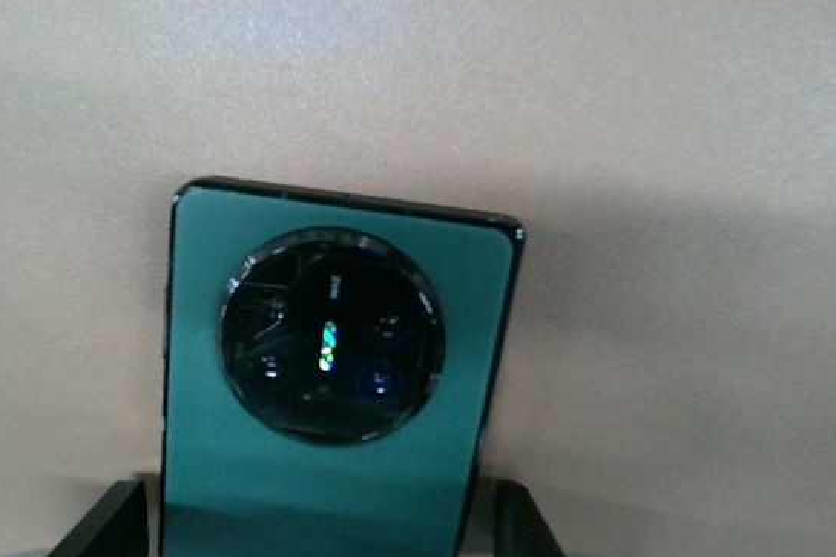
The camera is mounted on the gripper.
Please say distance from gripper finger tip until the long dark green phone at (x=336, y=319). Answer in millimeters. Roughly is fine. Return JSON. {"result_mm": 69}
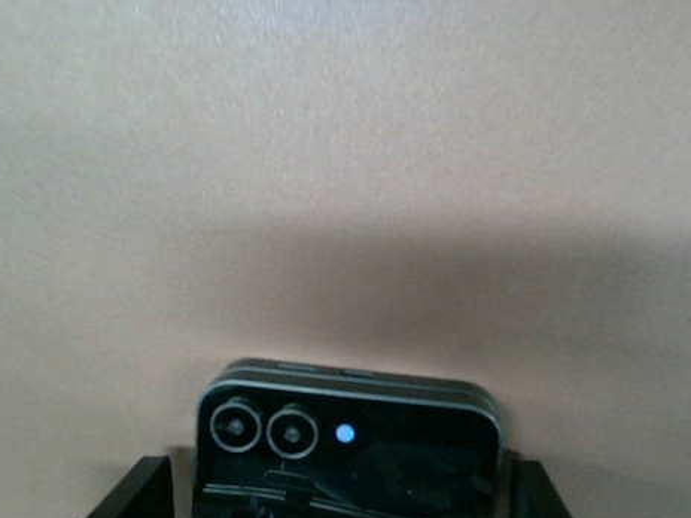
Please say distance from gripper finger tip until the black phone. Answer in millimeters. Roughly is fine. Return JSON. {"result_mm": 32}
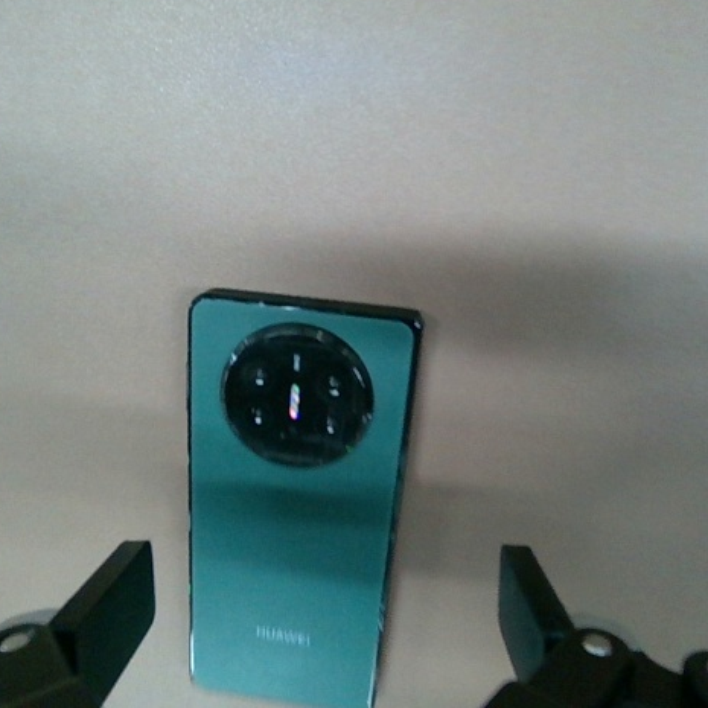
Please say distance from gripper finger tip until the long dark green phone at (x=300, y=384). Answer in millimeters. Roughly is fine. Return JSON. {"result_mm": 51}
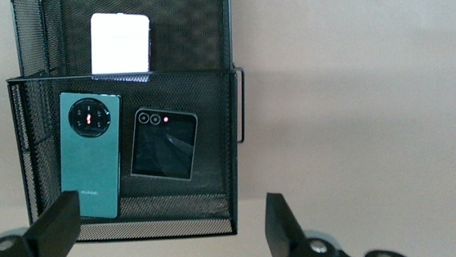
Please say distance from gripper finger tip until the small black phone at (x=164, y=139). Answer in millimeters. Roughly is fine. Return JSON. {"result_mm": 202}
